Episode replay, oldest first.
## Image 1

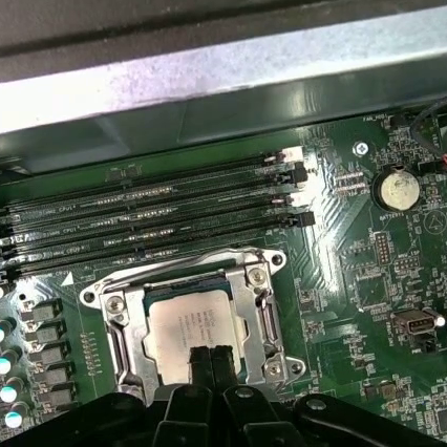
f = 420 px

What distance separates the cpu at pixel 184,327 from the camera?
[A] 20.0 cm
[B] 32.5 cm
A
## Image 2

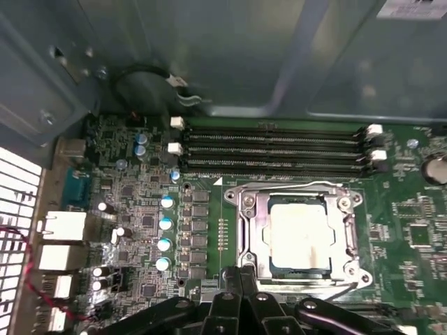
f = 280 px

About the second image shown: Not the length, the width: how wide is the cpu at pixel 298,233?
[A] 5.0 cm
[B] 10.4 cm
A
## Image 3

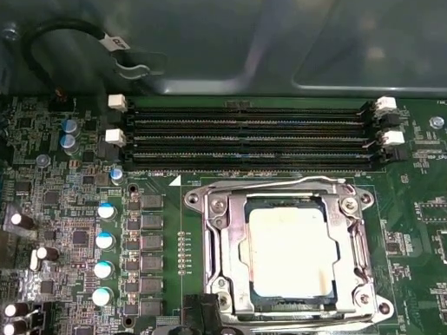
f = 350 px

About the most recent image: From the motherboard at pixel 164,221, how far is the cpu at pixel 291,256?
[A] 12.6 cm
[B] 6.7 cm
B
